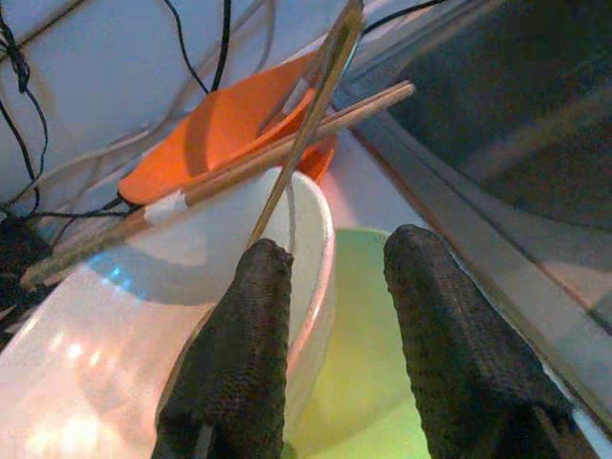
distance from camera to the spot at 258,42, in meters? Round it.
Around 0.43 m
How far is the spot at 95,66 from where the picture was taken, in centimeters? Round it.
Around 41 cm
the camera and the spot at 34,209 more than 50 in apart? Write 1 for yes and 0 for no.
0
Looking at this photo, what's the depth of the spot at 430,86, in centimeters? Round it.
Around 39 cm
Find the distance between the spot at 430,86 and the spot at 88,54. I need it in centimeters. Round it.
Around 36 cm
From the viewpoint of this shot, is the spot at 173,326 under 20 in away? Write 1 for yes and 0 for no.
1
